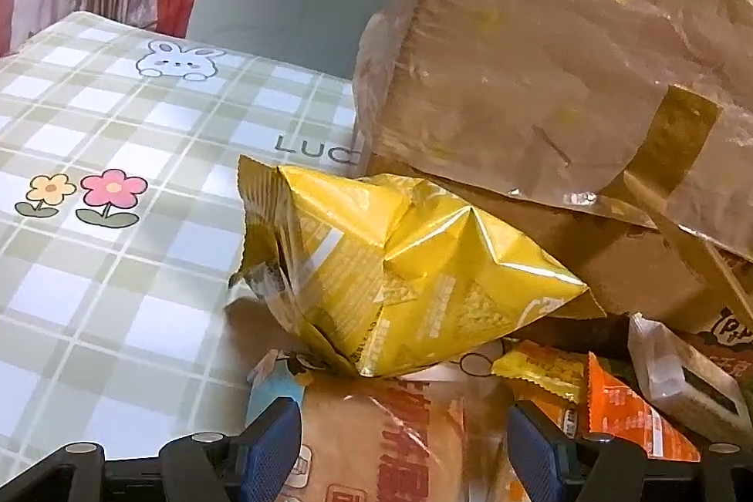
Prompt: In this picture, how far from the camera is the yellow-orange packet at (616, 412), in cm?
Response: It's about 22.7 cm away.

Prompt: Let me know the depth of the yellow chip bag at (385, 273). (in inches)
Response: Its depth is about 7.5 in.

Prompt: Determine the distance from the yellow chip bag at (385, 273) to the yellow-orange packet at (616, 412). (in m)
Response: roughly 0.119 m

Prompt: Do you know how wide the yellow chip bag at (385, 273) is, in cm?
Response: 7.2 cm

